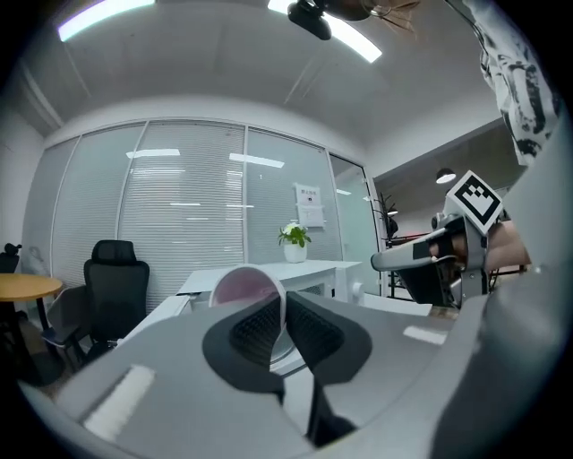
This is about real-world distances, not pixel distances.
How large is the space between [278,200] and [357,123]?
2.587m

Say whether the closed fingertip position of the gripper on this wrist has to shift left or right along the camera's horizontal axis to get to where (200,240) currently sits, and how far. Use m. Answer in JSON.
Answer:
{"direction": "left", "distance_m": 0.641}

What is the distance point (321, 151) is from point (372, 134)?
148.1 cm

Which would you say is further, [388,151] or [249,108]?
[388,151]

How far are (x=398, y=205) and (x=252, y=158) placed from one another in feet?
9.773

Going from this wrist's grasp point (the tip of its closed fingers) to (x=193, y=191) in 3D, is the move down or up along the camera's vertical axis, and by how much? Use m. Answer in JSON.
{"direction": "up", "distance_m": 0.345}

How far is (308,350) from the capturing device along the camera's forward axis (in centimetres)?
7.3

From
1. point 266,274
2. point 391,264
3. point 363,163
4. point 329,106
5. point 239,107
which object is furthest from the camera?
point 363,163

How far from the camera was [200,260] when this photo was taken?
0.913 metres

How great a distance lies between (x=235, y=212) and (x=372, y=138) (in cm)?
288.0

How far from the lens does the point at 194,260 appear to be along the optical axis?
2.931ft

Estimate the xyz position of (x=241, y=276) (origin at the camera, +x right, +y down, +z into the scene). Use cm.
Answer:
(-4.0, 4.7, 12.1)

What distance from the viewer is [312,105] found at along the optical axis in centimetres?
171.6

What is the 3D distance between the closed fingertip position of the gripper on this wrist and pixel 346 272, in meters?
0.265

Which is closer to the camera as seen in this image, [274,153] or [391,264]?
[391,264]

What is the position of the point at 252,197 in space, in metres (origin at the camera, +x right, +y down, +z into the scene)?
(-0.276, -0.264, 1.179)

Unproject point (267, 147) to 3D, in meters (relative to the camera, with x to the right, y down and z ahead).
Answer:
(-0.178, -0.868, 1.340)

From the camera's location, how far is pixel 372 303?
532mm

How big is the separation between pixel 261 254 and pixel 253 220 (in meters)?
0.302

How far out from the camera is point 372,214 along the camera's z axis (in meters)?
2.074

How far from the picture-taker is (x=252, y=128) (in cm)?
129.5

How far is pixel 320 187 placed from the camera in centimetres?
155.8

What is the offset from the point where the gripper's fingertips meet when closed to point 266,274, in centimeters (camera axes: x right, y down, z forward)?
(-2.4, -0.9, 0.9)

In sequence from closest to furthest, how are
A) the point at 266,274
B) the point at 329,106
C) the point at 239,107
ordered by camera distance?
the point at 266,274, the point at 239,107, the point at 329,106

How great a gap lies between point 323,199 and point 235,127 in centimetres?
128.4

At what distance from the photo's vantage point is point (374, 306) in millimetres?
503
